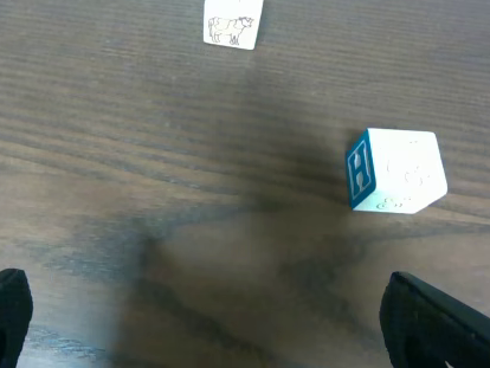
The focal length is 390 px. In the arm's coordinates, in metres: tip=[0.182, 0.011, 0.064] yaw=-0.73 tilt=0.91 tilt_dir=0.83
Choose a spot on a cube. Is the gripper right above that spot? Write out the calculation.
Cube: pixel (393, 159)
Where the gripper would land: (195, 314)
Error right in the picture ≈ 0.085 m
Error up in the picture ≈ 0.061 m
Picture right, in the arm's axes = (cos(yaw), sin(yaw)) = (cos(-0.73), sin(-0.73)) = (0.745, -0.667)
Picture up, in the arm's axes = (-sin(yaw), cos(yaw)) = (0.667, 0.745)
Move = error right × picture right + error up × picture up = 0.085 × (0.745, -0.667) + 0.061 × (0.667, 0.745) = (0.104, -0.011) m
Target = tip + move = (0.182, 0.011) + (0.104, -0.011) = (0.286, 0.000) m
Length of the move = √(0.104² + (-0.011)²) = 0.105 m
Lined up (within 0.02 m)? 0.105 ≥ 0.02, so no
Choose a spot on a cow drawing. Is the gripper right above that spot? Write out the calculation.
Cow drawing: pixel (221, 26)
Where the gripper would land: (195, 314)
Error right in the picture ≈ 0.012 m
Error up in the picture ≈ 0.147 m
Picture right, in the arm's axes = (cos(yaw), sin(yaw)) = (cos(-0.73), sin(-0.73)) = (0.745, -0.667)
Picture up, in the arm's axes = (-sin(yaw), cos(yaw)) = (0.667, 0.745)
Move = error right × picture right + error up × picture up = 0.012 × (0.745, -0.667) + 0.147 × (0.667, 0.745) = (0.107, 0.102) m
Target = tip + move = (0.182, 0.011) + (0.107, 0.102) = (0.289, 0.113) m
Length of the move = √(0.107² + 0.102²) = 0.148 m
Lined up (within 0.02 m)? 0.148 ≥ 0.02, so no
